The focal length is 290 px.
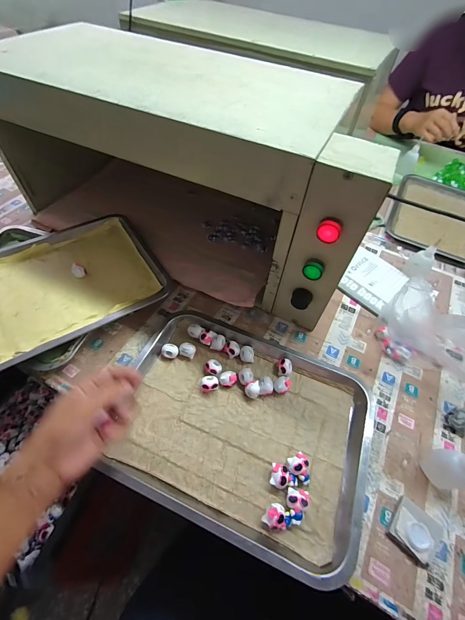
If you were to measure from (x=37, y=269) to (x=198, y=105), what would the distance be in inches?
15.74

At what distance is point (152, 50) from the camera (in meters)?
0.477

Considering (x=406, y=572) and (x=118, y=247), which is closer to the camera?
(x=406, y=572)

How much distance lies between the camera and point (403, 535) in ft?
1.105

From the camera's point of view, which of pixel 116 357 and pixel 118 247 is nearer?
pixel 116 357

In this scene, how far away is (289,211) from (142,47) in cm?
40.5

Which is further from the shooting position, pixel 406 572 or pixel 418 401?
pixel 418 401

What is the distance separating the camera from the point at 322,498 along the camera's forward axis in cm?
36.1

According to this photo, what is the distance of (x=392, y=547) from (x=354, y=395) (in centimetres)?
17.9

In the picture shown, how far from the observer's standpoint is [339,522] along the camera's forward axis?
0.342m

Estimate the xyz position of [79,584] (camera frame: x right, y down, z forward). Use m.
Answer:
(-0.420, 0.753, 0.790)

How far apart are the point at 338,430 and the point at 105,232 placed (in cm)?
55.5

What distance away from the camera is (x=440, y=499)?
370 mm

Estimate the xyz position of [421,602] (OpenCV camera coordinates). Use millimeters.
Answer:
(205, 318, 312)

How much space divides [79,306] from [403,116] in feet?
3.298

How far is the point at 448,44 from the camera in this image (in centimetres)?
77.3

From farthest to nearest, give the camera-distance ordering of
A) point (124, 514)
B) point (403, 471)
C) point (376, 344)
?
point (124, 514), point (376, 344), point (403, 471)

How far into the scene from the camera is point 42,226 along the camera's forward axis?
2.016 ft

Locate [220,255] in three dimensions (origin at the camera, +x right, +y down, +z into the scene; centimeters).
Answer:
(-2.4, -11.1, 58.7)

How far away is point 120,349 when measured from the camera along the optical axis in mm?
467

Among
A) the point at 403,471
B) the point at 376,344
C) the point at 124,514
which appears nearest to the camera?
the point at 403,471

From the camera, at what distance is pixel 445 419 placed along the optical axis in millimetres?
427

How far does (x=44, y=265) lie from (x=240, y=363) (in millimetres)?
409
